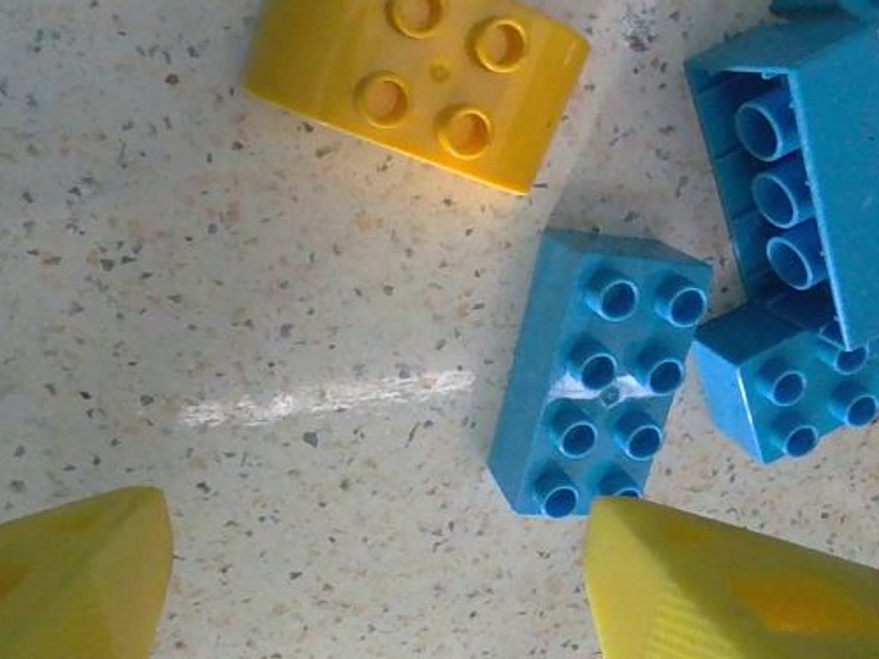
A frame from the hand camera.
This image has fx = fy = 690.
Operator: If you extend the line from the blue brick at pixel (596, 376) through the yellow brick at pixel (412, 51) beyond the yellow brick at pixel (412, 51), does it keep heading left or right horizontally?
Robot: left
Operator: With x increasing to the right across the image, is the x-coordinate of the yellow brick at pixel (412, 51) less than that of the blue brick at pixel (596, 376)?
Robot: yes
